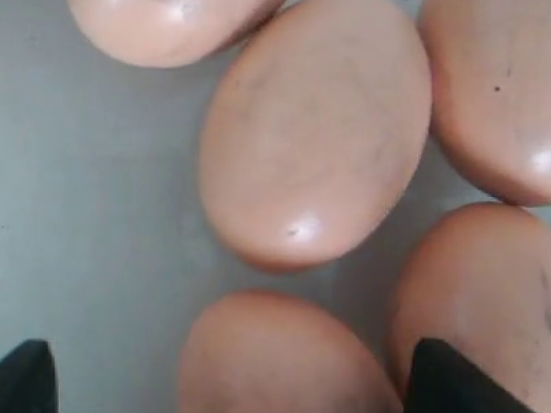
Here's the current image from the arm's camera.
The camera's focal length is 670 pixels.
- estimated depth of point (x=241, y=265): 6.4 inches
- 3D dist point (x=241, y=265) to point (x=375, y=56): 2.5 inches
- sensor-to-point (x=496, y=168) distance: 5.2 inches
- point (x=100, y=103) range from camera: 6.2 inches
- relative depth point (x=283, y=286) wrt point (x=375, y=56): 1.7 inches
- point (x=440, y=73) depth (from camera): 5.2 inches
